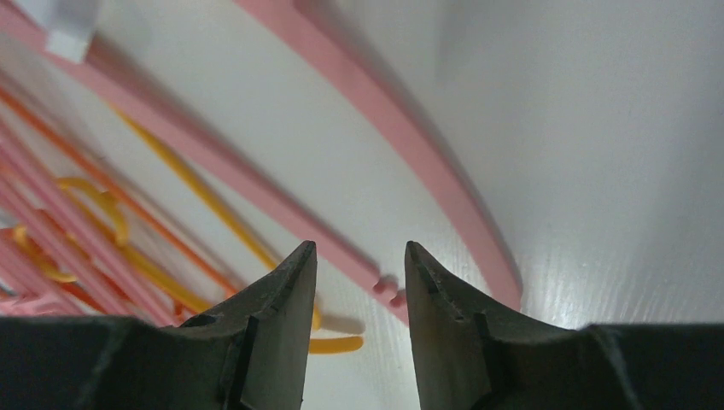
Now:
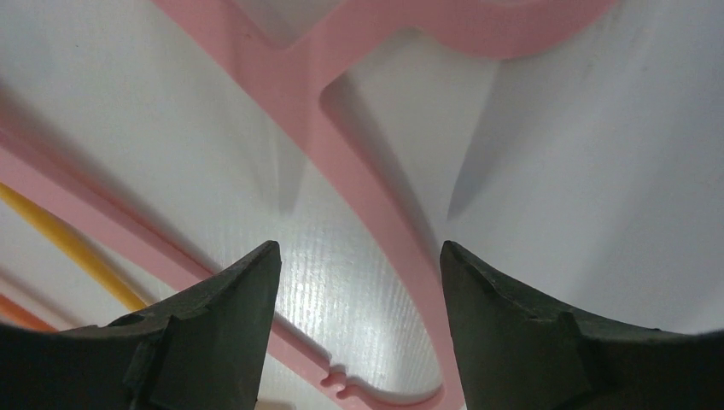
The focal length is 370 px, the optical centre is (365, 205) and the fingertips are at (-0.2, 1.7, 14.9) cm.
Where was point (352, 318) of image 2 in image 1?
[396, 228]
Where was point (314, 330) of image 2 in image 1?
[366, 241]
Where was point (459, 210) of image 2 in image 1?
[446, 79]
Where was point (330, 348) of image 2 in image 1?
[379, 257]
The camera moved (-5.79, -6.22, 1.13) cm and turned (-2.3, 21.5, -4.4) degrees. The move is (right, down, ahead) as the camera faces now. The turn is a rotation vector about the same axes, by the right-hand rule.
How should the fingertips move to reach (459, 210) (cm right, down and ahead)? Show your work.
In image 1: (446, 79)
Lens distortion: small
Corrected for the turn = (446, 79) rotated by (2.3, -21.5, 4.4) degrees = (316, 65)
Parallax in y = 65 - 210 = -145 px
Pixels from centre = 65 - 205 = -140 px
Depth = (focal length · move down - pixels from centre · move ahead) / parallax = (370 · (-6.22) - (-140) · 1.13) / (-145) = (-2301.4 - (-158.2)) / (-145) = -2143.2 / (-145) = 14.8 cm
Right of the camera = (x - centre x) · depth / focal length = (459 - 365) · 14.8 / 370 = 3.8 cm
Down from the camera = (y - centre y) · depth / focal length = (210 - 205) · 14.8 / 370 = 0.2 cm
Offset = (right, down, depth) - fingertips = (3.8, 0.2, 14.8) - (-0.2, 1.7, 14.9) = (4.0, -1.5, -0.1) cm
Is that point where the fingertips would close? maybe
